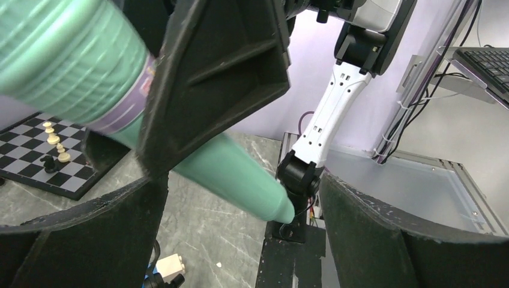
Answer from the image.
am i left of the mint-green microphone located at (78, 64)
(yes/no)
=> no
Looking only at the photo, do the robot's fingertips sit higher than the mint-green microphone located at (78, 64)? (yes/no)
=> no
